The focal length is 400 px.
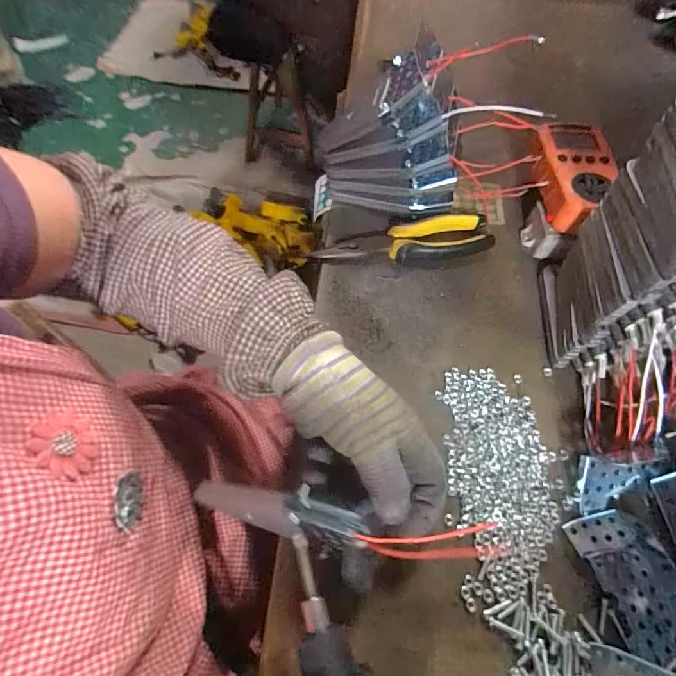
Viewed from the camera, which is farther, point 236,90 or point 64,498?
point 236,90

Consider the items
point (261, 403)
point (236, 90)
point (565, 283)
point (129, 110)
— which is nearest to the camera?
point (565, 283)

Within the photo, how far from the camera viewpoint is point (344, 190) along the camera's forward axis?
0.42 m

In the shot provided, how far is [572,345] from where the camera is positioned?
0.33 meters

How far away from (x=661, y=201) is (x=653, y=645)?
28.5cm

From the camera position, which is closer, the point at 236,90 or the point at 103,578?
the point at 103,578

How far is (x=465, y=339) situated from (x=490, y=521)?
149mm

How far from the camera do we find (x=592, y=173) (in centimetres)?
37.0

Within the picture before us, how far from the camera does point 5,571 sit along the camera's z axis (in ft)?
0.61

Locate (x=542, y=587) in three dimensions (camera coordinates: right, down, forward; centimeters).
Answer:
(14.1, 17.1, 27.5)

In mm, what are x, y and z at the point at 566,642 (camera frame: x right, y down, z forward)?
(147, 196, 258)

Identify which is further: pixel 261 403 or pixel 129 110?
pixel 129 110

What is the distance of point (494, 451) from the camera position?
31.0cm

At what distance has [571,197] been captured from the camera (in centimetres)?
35.2

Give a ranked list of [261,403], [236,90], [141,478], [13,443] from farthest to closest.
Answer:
[236,90]
[261,403]
[141,478]
[13,443]

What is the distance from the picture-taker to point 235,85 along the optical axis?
1928 mm

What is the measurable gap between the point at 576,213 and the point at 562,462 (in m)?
0.21

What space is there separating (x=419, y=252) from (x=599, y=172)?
178 mm

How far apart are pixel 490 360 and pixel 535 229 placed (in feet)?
0.49

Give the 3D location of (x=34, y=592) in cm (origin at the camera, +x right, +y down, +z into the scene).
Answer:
(-14.9, 12.5, 19.6)

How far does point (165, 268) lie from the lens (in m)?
0.28

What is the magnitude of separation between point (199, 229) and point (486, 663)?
1.155ft

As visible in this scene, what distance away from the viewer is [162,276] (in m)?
0.28
